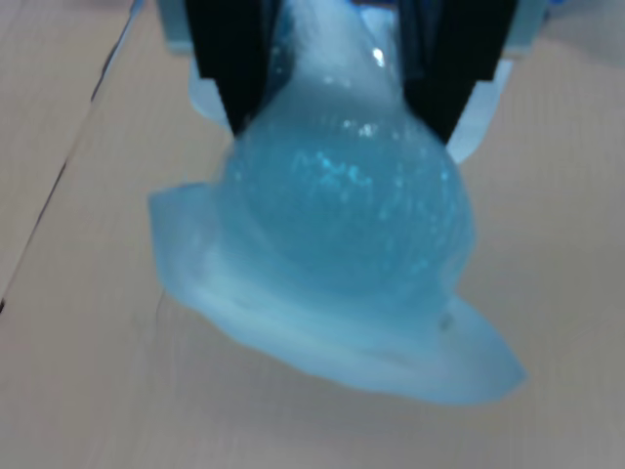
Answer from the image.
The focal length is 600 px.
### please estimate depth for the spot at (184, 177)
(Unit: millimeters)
Around 329 mm.

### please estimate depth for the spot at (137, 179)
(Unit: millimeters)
Around 327 mm.

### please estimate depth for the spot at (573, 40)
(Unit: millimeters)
Around 401 mm.

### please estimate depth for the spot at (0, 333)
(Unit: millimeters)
Around 276 mm.

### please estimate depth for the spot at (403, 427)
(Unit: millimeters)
Around 261 mm.

